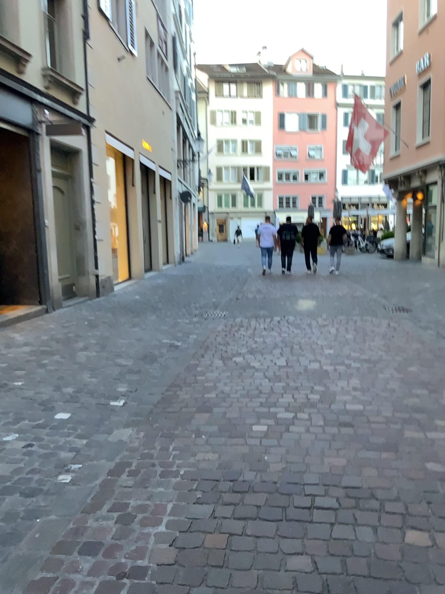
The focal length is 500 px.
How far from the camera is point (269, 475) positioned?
254cm

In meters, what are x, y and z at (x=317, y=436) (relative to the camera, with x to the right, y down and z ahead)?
(0.58, 0.88, 3.01)

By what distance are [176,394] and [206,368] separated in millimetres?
738

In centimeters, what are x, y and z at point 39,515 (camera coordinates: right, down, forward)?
(-83, 103, 228)

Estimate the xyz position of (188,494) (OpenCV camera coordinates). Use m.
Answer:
(-0.16, 0.98, 2.39)

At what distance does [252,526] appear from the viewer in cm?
209

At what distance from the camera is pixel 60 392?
4.00m

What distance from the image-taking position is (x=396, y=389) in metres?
3.84

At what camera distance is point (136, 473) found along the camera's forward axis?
2.64 m

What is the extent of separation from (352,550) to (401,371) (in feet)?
8.69

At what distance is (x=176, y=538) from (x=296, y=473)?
769 millimetres

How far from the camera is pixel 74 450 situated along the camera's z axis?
296cm

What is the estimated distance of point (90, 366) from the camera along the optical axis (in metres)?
4.72

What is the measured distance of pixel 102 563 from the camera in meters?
1.91

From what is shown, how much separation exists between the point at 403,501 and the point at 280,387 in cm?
179

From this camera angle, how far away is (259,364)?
4727 mm

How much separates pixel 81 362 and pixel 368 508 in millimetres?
3351
